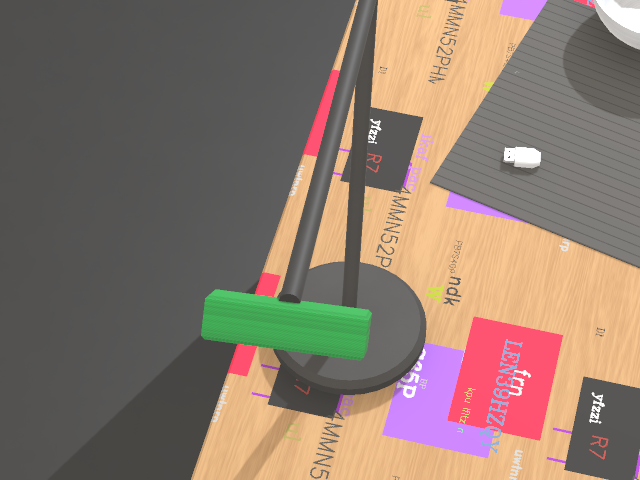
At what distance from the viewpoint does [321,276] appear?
5.124 feet

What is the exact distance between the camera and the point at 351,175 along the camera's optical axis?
56.57 inches

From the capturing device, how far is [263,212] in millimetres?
2480

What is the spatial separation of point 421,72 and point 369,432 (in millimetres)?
380

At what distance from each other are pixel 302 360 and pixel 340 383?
0.036m

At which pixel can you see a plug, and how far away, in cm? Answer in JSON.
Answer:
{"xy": [522, 157], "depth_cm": 165.3}

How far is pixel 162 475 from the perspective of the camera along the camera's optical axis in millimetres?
2239

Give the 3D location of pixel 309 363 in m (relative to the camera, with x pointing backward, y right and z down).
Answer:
(-1.510, -0.008, 0.096)

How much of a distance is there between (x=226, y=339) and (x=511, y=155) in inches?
25.29

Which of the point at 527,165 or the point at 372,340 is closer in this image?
the point at 372,340

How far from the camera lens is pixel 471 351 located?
5.052 ft

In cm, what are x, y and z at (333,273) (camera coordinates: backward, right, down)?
(-156.4, 1.1, 2.7)

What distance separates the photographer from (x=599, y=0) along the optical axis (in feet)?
5.615

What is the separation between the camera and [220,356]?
7.685 ft

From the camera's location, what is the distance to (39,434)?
2.272 meters

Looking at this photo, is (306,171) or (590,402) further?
(306,171)

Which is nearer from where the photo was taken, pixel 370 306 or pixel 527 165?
pixel 370 306

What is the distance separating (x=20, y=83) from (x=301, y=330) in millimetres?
1624
